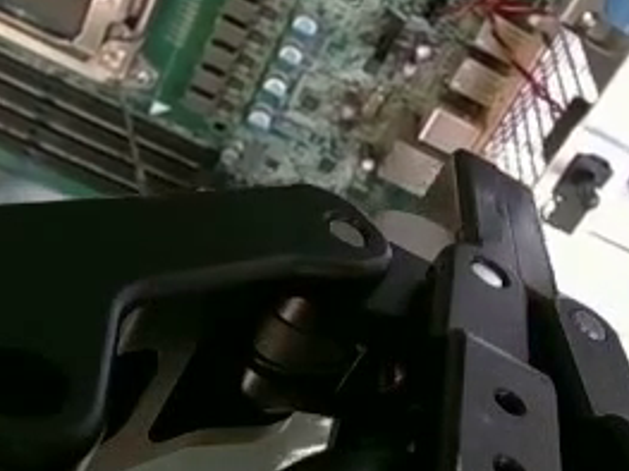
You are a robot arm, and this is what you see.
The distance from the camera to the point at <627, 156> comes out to 0.195 m.
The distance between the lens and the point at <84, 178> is 0.388 m.
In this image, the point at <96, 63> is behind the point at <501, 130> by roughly 0.055 m.
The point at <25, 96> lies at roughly 0.372 m from the camera.
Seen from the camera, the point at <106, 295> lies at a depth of 0.085 m.
